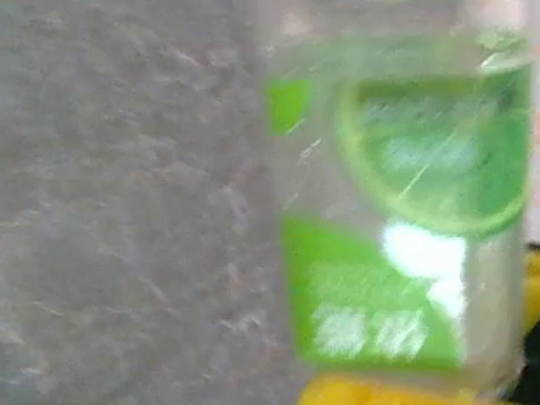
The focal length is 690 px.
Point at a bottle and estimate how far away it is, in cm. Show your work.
Position in the image: (395, 37)
Opposite edges: (274, 180), (528, 157)
Span in the image = sqrt((528 - 274)**2 + (180 - 157)**2) = 255 px
Actual span ~ 5.4 cm
Depth = focal length * actual span / span in the image = 690 * 5.4 / 255 = 14.6 cm
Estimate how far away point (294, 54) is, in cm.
13.9
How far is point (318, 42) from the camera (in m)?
0.137
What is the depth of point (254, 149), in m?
0.412
